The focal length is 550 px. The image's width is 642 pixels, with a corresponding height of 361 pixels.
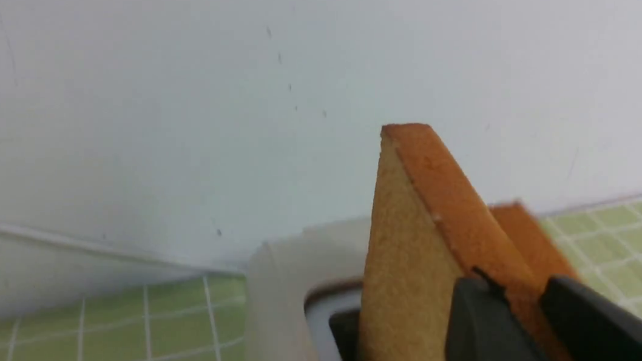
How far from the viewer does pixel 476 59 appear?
0.49 m

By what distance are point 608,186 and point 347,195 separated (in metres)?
0.32

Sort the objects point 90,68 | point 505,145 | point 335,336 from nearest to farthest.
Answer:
point 335,336 < point 90,68 < point 505,145

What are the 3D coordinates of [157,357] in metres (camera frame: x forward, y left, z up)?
(0.409, 0.123, -0.133)

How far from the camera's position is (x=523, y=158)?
57.0cm

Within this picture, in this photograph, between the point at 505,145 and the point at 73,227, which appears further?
the point at 505,145

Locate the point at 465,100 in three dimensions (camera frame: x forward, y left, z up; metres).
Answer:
(0.512, -0.133, 0.074)

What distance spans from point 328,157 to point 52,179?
0.762ft

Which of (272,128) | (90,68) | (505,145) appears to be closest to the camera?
(90,68)

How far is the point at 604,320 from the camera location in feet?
0.31

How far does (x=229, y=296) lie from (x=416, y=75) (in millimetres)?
252

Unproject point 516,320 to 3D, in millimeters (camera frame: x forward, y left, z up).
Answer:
(93, -32, -23)

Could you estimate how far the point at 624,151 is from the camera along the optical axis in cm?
61.0

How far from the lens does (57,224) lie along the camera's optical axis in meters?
0.46

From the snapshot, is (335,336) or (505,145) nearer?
(335,336)

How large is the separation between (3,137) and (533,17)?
44.5cm

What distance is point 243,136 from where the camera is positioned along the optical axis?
0.46 meters

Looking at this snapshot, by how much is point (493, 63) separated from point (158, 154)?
30.5cm

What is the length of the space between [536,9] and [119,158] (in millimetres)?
376

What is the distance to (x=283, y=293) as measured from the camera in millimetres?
242

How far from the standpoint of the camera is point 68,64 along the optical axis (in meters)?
0.39

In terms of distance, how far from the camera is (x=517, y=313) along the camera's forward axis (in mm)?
103
